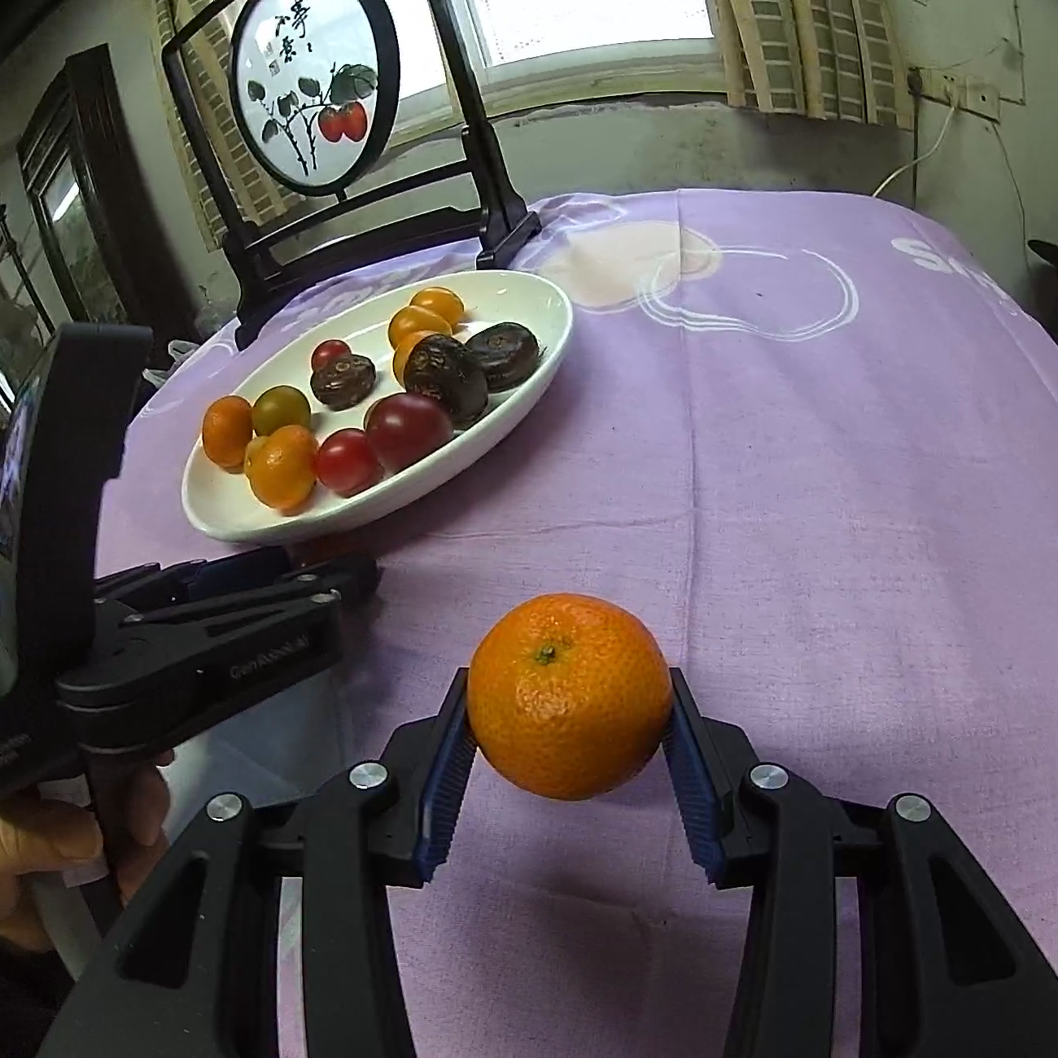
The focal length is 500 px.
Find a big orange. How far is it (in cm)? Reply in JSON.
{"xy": [570, 684], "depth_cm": 9.1}
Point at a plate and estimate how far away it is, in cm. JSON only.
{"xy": [222, 509], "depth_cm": 23.6}
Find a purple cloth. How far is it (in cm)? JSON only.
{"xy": [801, 439], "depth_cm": 19.6}
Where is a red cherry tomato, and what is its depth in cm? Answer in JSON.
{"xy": [407, 427], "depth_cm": 19.7}
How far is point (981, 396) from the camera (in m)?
0.188
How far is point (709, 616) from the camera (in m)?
0.161
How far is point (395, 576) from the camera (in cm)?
20.0
